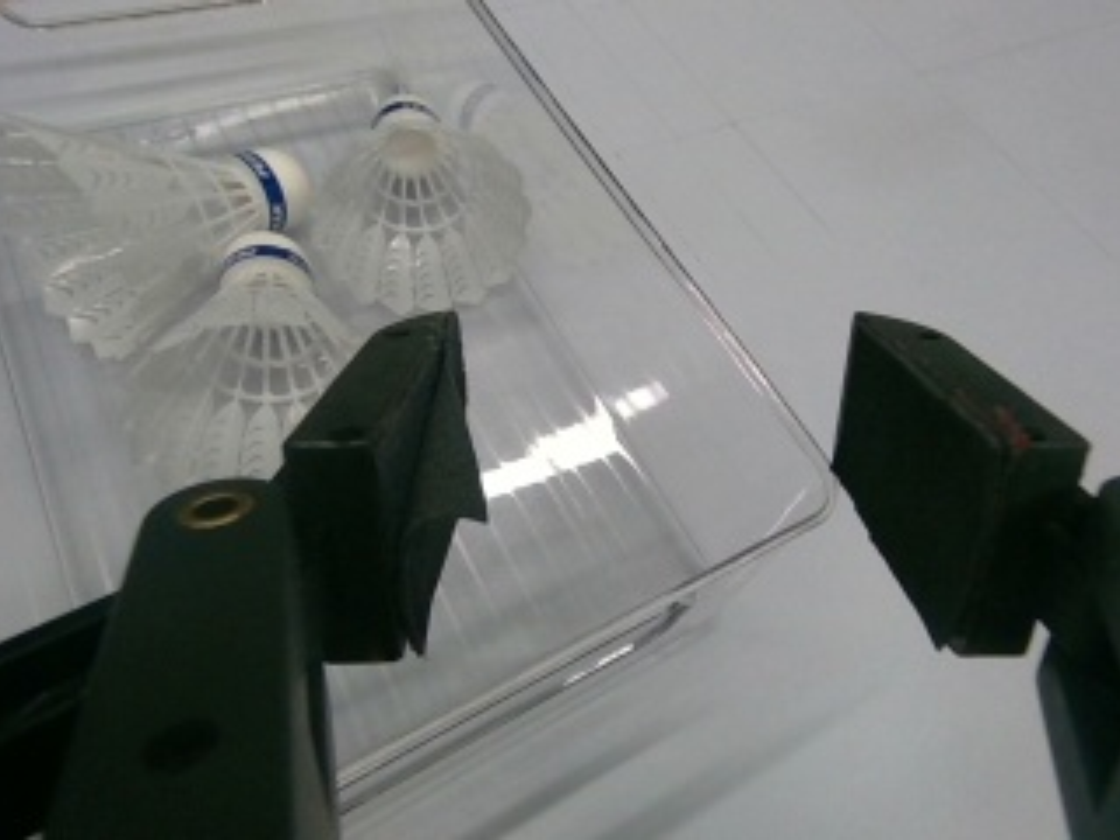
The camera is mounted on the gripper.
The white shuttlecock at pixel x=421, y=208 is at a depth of 25.9 centimeters.
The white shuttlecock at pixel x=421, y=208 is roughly 6.2 centimeters across.
